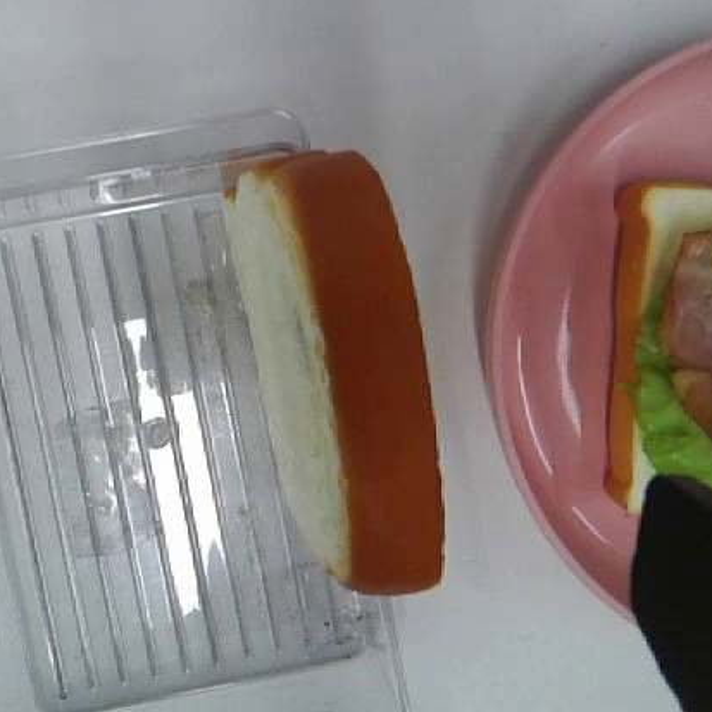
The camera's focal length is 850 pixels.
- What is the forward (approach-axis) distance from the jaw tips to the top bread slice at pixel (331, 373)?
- 1.6 inches.
